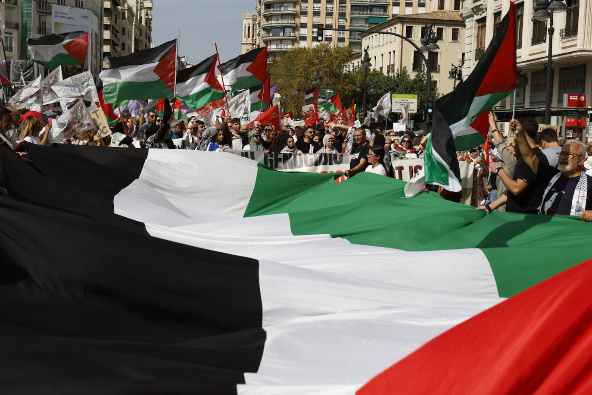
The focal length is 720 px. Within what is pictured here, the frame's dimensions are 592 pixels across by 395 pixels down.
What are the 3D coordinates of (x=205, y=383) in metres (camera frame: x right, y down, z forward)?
(-0.34, 0.70, 2.71)

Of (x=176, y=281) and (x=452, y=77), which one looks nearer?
(x=176, y=281)

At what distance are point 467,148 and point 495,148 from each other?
5.82m

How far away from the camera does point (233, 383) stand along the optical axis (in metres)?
2.77

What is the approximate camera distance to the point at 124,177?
838 cm

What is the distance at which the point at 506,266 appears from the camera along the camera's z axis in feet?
15.5

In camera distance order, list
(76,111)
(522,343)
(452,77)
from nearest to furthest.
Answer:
(522,343) < (76,111) < (452,77)

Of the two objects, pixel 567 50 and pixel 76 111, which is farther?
pixel 567 50

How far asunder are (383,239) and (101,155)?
4220 millimetres

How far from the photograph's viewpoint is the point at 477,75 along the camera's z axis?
5.36m

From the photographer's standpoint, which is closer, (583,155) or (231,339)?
(231,339)

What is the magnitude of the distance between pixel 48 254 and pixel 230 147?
834cm

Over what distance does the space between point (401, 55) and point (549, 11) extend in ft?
212

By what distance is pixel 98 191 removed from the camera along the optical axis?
7.67 m

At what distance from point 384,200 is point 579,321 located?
192 inches

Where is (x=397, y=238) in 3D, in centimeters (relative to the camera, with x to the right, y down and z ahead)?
(82, 33, 585)

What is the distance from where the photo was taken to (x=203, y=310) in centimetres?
364

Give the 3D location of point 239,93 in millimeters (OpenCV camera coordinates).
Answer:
(-1515, -2771, 19266)

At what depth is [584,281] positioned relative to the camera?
2.43 m

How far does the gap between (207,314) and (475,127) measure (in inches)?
111

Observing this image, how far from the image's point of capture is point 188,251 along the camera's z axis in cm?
392

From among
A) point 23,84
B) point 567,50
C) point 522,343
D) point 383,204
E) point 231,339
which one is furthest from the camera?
point 23,84

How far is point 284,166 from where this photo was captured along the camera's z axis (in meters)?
11.4
